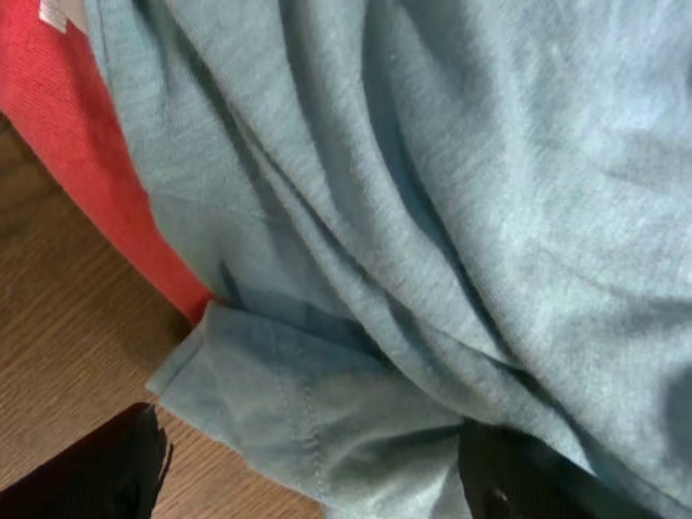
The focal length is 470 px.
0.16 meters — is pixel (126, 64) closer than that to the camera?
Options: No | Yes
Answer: Yes
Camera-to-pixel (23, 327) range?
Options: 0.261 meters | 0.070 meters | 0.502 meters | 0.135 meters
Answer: 0.135 meters
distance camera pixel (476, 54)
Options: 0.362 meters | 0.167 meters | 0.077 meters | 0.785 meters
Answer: 0.077 meters
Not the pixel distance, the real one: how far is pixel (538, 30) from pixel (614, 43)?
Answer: 0.023 meters.
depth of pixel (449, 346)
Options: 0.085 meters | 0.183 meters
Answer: 0.085 meters
